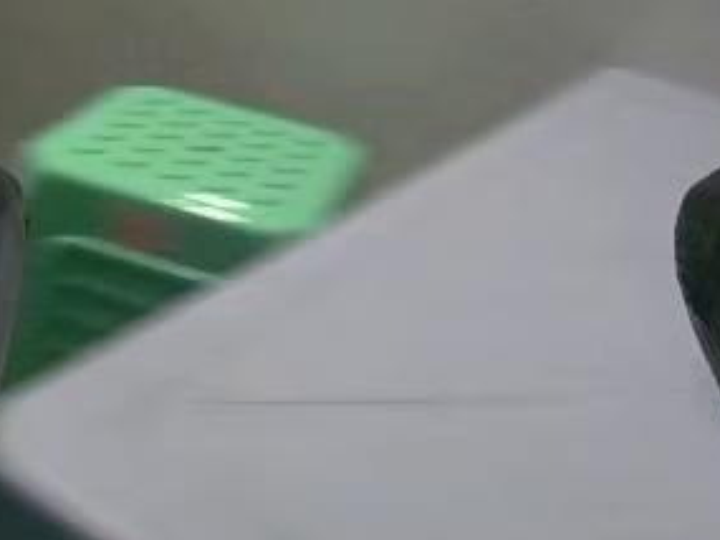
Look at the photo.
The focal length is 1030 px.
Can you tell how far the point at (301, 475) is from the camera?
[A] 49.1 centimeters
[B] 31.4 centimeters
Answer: [B] 31.4 centimeters
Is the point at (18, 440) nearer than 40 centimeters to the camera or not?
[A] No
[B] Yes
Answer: [B] Yes
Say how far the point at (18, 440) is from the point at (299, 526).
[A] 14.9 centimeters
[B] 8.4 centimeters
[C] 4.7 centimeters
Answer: [B] 8.4 centimeters
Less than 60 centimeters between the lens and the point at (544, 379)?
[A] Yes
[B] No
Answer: [A] Yes
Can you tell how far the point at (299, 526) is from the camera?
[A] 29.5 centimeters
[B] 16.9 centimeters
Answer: [A] 29.5 centimeters
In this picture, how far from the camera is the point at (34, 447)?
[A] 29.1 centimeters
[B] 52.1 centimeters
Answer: [A] 29.1 centimeters
